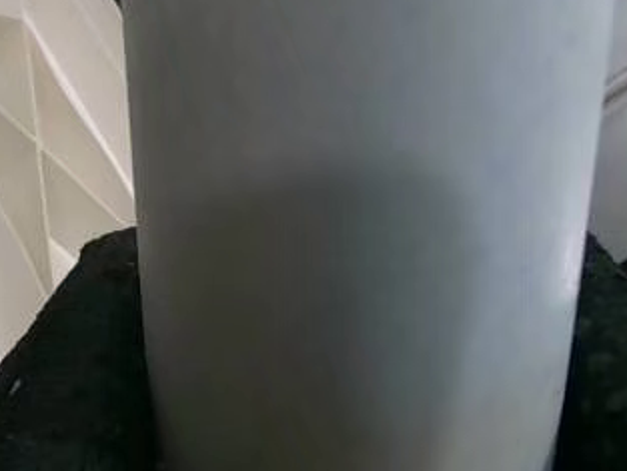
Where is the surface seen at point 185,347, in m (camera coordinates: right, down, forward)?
(-0.010, 0.008, 0.062)

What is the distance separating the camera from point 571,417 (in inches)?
2.62

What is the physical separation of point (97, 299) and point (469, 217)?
1.40 inches

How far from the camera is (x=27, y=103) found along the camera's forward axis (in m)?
0.40

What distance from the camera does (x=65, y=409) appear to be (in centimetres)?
6.2

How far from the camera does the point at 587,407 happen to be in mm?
65

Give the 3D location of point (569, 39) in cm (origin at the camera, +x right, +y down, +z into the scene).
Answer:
(1.7, -1.3, 5.6)

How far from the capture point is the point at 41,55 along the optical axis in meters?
0.45

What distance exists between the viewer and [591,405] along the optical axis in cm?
6.5

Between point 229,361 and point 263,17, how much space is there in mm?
25

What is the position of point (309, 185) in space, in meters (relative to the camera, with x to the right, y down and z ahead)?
(0.000, -0.003, 0.054)

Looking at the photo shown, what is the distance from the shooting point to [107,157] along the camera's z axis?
43.7cm

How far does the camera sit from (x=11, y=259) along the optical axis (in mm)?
321

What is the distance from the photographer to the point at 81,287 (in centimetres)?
7.5

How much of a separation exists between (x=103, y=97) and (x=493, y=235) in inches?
17.53

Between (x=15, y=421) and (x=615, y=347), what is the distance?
4.7 cm
